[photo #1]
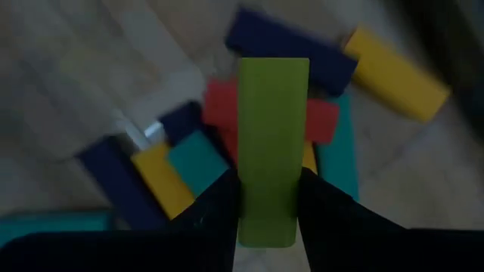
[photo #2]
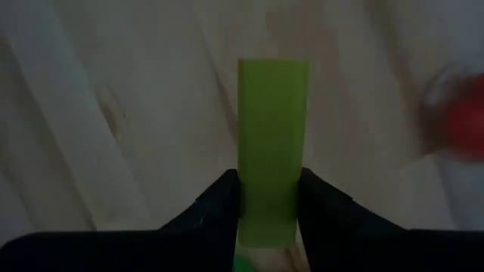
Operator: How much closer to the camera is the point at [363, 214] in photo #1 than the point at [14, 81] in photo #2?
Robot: 11.4 cm
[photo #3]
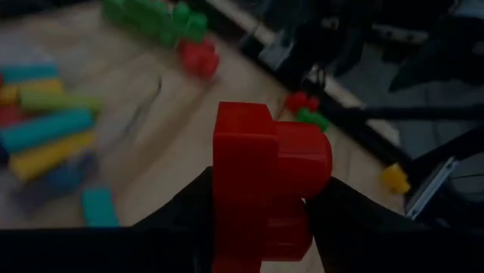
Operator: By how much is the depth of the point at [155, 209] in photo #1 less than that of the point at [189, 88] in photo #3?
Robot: 25.1 cm
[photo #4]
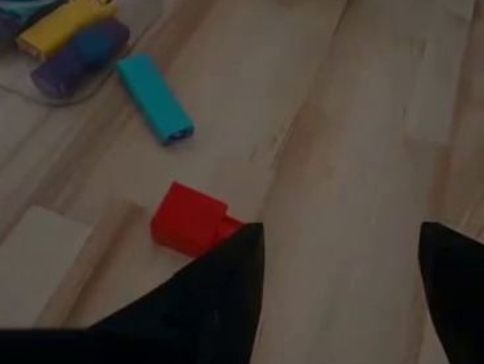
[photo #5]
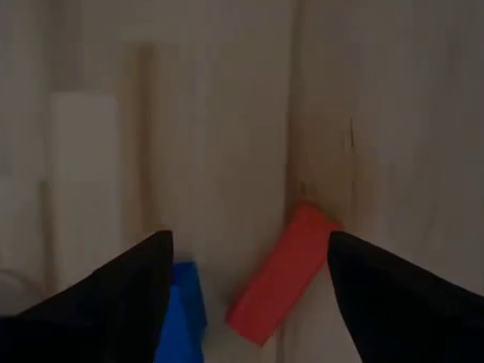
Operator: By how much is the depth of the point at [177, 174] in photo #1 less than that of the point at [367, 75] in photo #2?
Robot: 2.7 cm
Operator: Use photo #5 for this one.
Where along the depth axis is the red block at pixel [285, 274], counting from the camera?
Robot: 17.3 cm
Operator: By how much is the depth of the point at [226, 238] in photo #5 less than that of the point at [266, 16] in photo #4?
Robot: 20.8 cm
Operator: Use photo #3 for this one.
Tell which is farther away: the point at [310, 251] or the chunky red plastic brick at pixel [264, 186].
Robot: the point at [310, 251]
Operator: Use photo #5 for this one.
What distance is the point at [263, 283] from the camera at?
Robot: 17.6 cm
